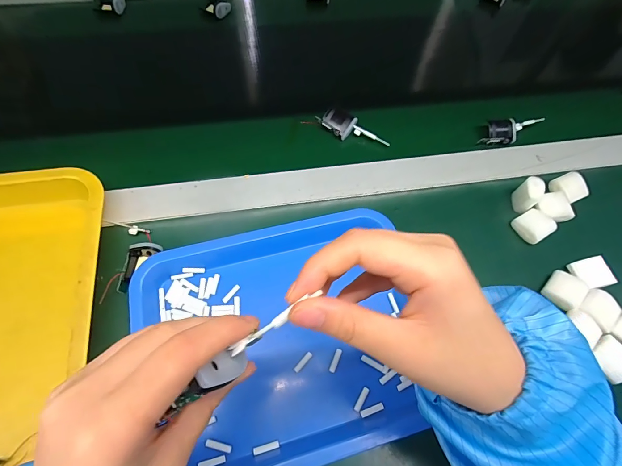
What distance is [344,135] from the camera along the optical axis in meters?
0.481

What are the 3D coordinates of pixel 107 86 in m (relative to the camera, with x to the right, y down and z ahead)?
(-0.384, -0.277, 0.645)

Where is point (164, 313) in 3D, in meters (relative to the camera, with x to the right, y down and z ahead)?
(-0.150, 0.082, 0.351)

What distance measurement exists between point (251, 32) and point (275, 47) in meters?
0.066

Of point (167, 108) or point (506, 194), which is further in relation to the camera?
point (167, 108)

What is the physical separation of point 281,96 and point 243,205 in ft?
1.533

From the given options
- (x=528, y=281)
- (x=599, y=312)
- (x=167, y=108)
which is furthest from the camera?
(x=167, y=108)

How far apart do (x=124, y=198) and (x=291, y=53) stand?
1.697 feet

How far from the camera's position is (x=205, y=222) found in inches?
15.98

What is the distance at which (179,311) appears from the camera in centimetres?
35.2

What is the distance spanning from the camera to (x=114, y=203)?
1.340ft

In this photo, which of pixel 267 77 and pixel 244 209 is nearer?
pixel 244 209

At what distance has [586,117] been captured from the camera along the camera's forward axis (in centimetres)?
65.8

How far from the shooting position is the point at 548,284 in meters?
0.382

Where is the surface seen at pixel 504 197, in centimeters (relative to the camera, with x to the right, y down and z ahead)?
(25.1, -4.7, 44.5)

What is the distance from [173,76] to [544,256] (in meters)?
0.697

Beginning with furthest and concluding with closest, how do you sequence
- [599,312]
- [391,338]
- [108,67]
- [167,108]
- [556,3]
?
[556,3] → [167,108] → [108,67] → [599,312] → [391,338]

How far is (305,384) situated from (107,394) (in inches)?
9.32

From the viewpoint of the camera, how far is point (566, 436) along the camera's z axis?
17.8cm

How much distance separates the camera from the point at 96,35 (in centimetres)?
59.7

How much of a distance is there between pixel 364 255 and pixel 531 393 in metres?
0.102

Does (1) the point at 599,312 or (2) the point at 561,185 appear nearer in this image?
(1) the point at 599,312

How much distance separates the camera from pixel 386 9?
0.740m
